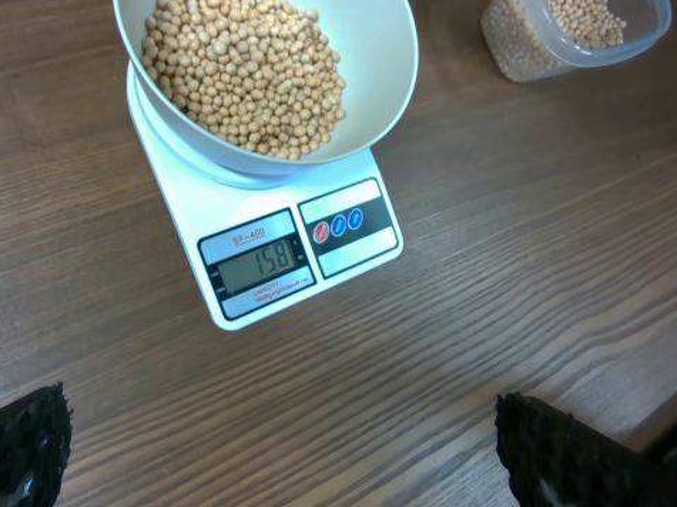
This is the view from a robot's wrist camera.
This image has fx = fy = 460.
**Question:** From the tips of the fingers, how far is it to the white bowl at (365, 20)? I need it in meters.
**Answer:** ~0.276m

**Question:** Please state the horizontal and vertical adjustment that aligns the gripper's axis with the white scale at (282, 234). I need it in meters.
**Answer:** 0.007m left; 0.053m down

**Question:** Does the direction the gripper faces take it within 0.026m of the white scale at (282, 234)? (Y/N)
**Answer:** N

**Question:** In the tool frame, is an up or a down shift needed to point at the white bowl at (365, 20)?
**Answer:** up

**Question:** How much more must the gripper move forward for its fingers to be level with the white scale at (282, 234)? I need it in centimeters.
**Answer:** ~21.2cm

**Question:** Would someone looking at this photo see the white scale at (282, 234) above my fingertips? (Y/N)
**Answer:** Y

